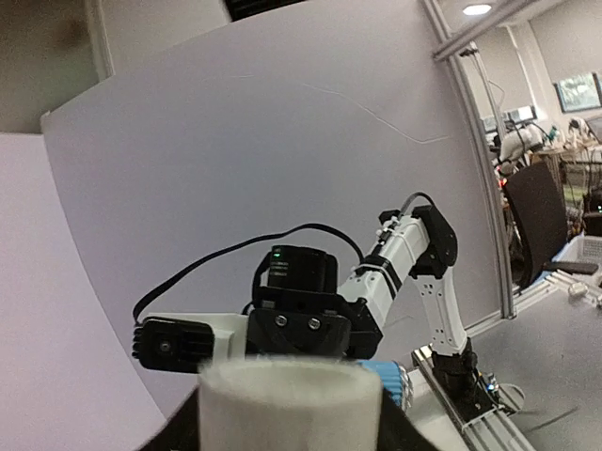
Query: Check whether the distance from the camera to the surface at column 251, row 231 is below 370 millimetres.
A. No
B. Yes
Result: A. No
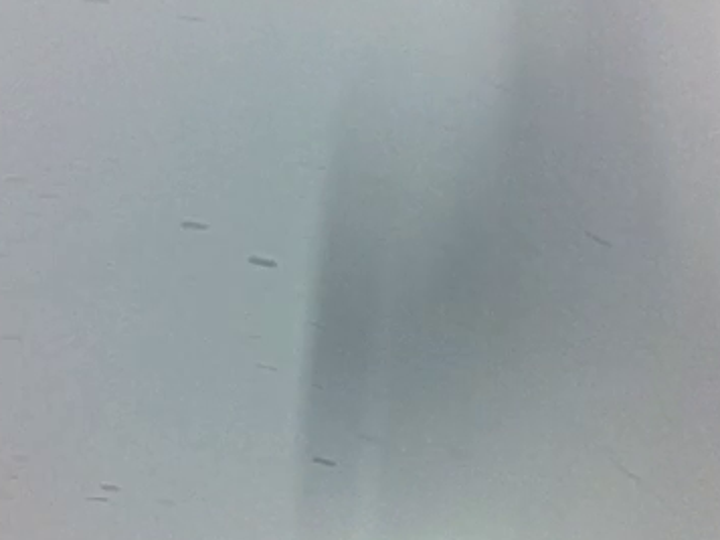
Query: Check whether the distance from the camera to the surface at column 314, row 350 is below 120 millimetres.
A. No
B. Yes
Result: A. No
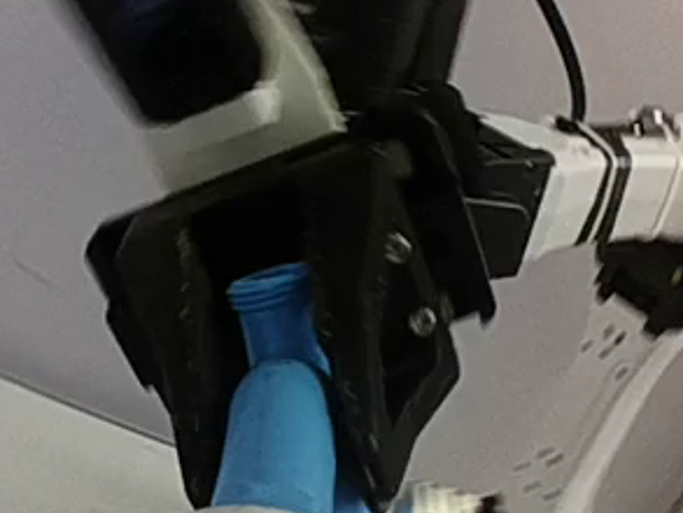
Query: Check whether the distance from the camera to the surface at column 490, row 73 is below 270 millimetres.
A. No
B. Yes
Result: A. No
